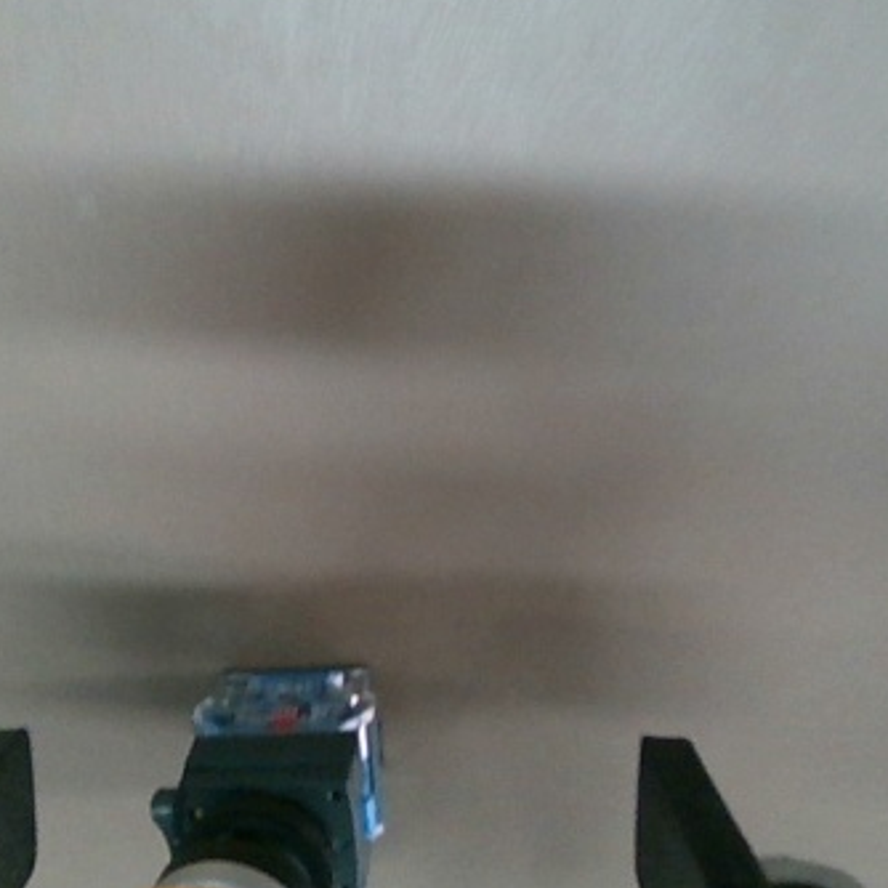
where's the point at pixel (x=256, y=878) from the tool tip, lateral vertical and depth
Answer in a sentence.
Getting the fingertips onto the point at pixel (x=256, y=878) requires moving 0.013 m left, 0.015 m down and 0.008 m back.
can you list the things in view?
a black boxy device with a shiny blue part, two dark finger-like pieces, a bit of a rounded grey thing at the bottom right, and a plain grey surface.
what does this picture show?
a plain greyish surface with blurry shadows across it, plus a dark boxy device with a shiny blue part and some black gripper-like pieces along the bottom edge.
